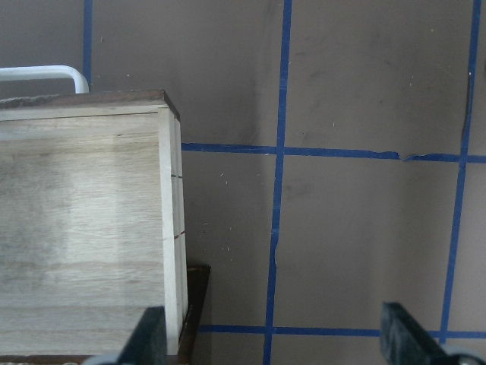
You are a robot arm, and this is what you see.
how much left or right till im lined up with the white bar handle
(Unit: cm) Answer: 19.4 cm to the left
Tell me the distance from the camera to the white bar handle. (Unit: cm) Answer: Roughly 30.2 cm
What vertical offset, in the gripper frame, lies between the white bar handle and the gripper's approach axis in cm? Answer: 13.8 cm up
